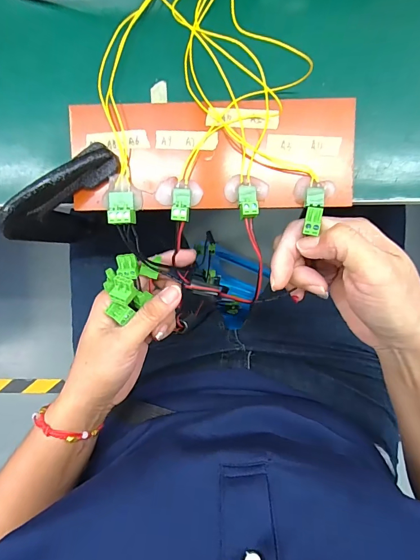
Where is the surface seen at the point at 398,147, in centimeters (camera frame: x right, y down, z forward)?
(13.5, -9.5, 24.7)

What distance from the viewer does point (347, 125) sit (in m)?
0.238

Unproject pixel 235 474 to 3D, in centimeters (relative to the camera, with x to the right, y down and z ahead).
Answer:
(1.6, 11.9, 21.2)

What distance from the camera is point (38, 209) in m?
0.242

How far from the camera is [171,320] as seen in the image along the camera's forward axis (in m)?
0.324

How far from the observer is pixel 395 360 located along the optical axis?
265 millimetres

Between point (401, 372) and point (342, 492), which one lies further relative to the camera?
point (401, 372)

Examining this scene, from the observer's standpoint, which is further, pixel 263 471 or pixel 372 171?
pixel 372 171

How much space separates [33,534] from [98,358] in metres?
0.115

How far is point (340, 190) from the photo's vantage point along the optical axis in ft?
0.790

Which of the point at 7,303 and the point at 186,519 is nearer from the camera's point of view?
the point at 186,519

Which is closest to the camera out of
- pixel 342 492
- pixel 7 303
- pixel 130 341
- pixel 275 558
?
pixel 275 558

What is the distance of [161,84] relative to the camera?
250 mm

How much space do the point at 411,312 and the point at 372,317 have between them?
0.023m

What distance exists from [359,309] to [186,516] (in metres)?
0.164

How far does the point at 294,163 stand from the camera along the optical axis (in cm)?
24.1

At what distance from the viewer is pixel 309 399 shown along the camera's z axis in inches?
14.31

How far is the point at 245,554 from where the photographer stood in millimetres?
177

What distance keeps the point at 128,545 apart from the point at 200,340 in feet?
0.892

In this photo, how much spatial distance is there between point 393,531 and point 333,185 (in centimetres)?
20.8

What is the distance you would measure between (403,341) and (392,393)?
7.6cm

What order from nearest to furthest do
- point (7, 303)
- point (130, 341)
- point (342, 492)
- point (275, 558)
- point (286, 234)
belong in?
point (275, 558), point (342, 492), point (286, 234), point (130, 341), point (7, 303)

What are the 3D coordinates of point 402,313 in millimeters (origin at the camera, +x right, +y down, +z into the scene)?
(123, 21, 222)
